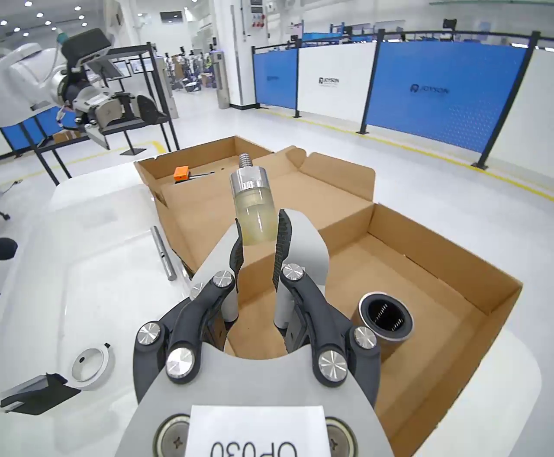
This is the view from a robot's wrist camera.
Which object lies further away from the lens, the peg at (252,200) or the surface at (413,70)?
The surface at (413,70) is the more distant one.
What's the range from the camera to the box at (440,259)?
Estimated at 29.0 centimetres.
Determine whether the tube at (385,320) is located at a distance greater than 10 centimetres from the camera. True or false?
True.
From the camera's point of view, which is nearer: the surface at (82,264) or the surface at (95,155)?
Should be the surface at (82,264).
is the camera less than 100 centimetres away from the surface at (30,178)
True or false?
False.
